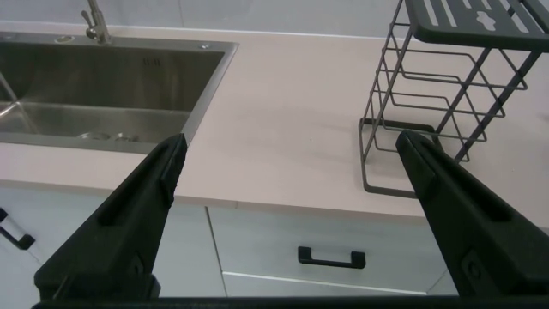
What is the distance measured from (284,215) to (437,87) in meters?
0.41

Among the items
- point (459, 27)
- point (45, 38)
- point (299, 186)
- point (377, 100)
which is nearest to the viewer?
point (459, 27)

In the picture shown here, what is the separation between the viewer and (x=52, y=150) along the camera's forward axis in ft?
1.23

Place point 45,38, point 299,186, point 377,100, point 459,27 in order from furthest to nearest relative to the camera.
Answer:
1. point 45,38
2. point 377,100
3. point 299,186
4. point 459,27

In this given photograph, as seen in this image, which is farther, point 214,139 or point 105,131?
point 105,131

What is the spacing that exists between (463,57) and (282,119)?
0.51 metres

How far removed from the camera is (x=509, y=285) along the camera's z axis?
2.61 inches

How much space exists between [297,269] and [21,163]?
41.1cm

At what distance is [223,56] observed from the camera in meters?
0.61

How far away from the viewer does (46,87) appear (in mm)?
717

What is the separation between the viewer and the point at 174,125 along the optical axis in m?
0.69

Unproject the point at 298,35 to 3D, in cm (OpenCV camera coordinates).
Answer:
(6.6, -31.9, 73.4)

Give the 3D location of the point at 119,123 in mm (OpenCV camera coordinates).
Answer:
(-381, -84, 689)

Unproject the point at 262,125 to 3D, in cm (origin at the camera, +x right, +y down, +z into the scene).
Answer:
(-1.6, -4.8, 42.5)

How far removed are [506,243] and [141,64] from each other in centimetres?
74.5

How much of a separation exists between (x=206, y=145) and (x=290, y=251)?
19.6 cm

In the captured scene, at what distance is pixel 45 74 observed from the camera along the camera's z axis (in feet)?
2.29

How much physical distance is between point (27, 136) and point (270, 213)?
0.37 metres

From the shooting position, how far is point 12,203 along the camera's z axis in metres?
0.40

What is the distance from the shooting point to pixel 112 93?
2.329 feet

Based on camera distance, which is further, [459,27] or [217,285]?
[217,285]

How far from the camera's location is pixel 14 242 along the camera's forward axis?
0.45 meters

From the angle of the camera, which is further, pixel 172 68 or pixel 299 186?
pixel 172 68
